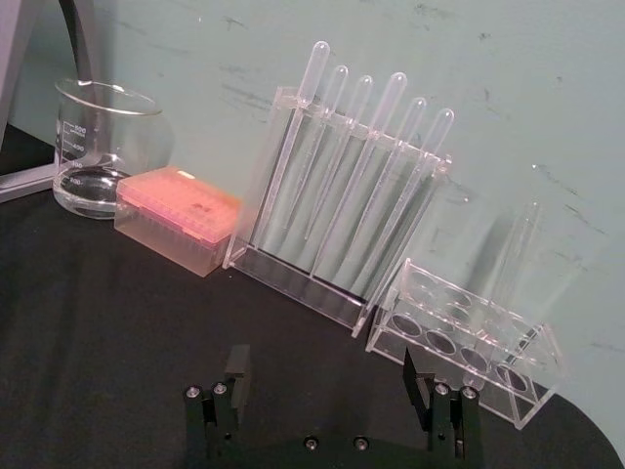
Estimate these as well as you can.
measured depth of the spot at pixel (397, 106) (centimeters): 35.8
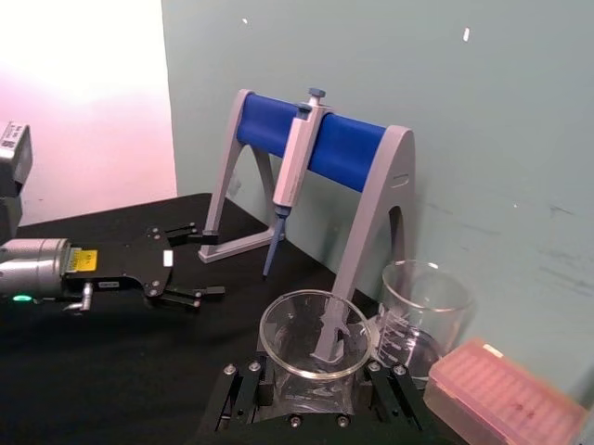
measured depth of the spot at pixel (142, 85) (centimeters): 95.6
